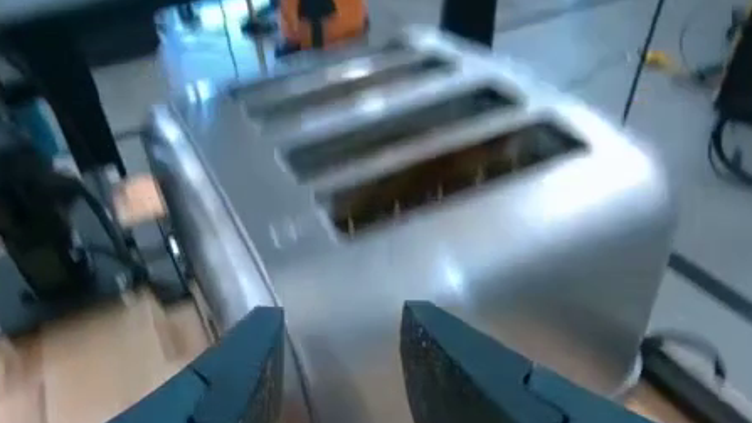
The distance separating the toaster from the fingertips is 16.5 centimetres.
